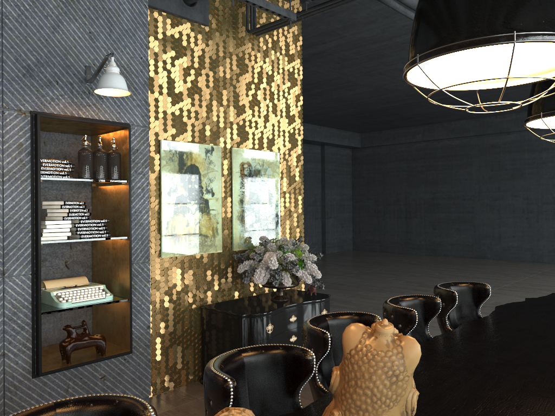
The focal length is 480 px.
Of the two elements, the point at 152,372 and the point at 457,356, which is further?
the point at 152,372

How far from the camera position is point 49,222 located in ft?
11.1

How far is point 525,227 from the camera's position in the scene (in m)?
14.0

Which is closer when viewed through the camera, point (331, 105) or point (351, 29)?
point (351, 29)

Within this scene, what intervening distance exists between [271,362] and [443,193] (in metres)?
14.7

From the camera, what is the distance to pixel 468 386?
6.66 ft

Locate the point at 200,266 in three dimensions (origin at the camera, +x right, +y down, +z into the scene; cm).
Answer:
(-75, 62, 470)

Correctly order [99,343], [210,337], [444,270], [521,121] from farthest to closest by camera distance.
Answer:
[521,121] > [444,270] > [210,337] > [99,343]

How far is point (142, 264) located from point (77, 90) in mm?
1439

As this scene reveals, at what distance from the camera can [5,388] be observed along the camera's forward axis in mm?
3190

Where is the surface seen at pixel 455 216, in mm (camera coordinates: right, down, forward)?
(5687, 425, 15400)

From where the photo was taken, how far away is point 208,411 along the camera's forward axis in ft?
5.70

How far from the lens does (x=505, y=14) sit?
1448 mm

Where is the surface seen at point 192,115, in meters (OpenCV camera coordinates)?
(-0.83, -0.85, 4.65)

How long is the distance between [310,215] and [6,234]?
45.0 ft

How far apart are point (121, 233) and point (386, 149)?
1435 cm

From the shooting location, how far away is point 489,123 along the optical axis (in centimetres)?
1449

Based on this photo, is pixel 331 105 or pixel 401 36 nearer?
pixel 401 36

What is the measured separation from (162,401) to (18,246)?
186 cm

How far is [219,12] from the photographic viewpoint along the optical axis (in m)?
4.92

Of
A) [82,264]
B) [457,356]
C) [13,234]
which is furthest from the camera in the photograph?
[82,264]

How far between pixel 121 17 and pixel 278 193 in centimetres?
249

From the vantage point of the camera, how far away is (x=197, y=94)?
4.69m
